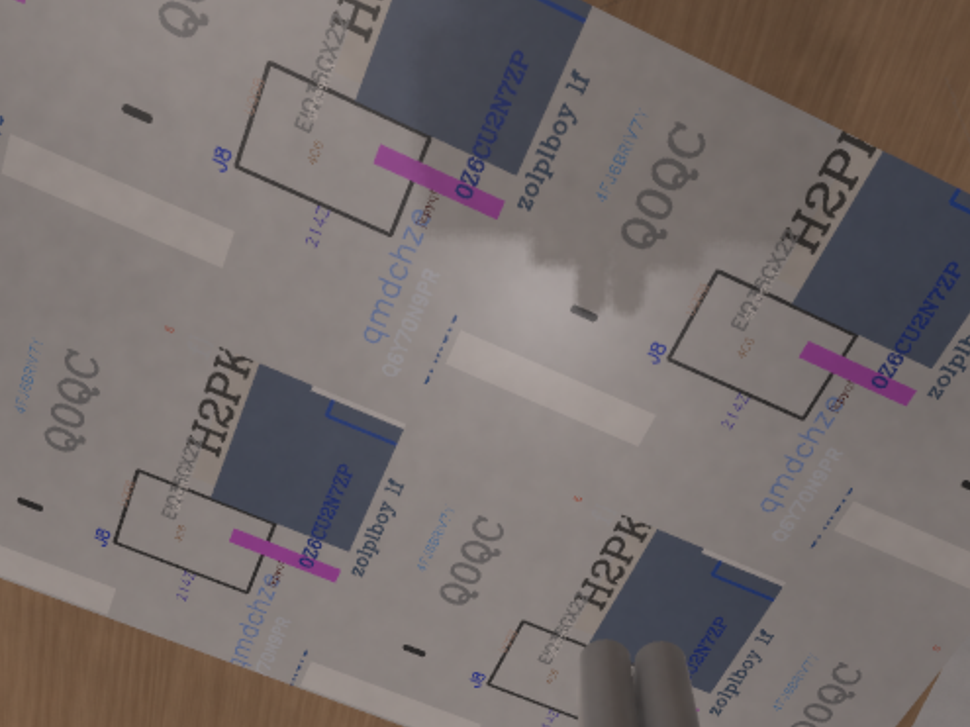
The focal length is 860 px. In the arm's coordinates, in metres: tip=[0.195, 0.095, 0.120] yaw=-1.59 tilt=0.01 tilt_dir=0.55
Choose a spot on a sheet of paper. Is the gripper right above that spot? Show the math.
Sheet of paper: at (481, 345)
Going straight down, the gripper lands at: (598, 400)
Error right in the picture ≈ -0.030 m
Error up in the picture ≈ 0.014 m
Picture right, in the arm's axes = (cos(yaw), sin(yaw)) = (cos(-1.59), sin(-1.59)) = (-0.019, -1.000)
Picture up, in the arm's axes = (-sin(yaw), cos(yaw)) = (1.000, -0.019)
Move = error right × picture right + error up × picture up = -0.030 × (-0.019, -1.000) + 0.014 × (1.000, -0.019) = (0.015, 0.030) m
Target = tip + move = (0.195, 0.095) + (0.015, 0.030) = (0.210, 0.125) m
Distance to move = √(0.015² + 0.030²) = 0.034 m
Lined up (within 0.02 m)? 0.034 ≥ 0.02, so no
